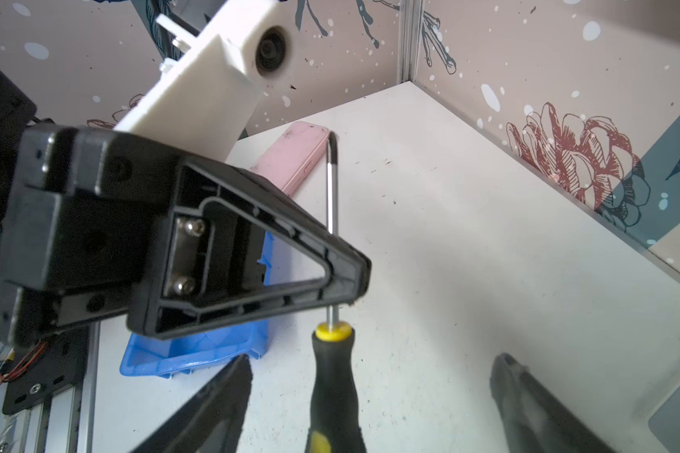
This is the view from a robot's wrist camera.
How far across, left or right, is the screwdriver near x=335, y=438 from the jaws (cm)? Just about 1.4 cm left.
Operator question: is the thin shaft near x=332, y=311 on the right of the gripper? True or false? False.
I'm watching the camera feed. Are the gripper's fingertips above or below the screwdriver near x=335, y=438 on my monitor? In the picture, the gripper's fingertips are above the screwdriver near x=335, y=438.
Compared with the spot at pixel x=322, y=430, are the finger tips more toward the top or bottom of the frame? The finger tips are nearer the top of the frame than the spot at pixel x=322, y=430.
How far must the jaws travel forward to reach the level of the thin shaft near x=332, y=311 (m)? 0.018 m along the approach axis.
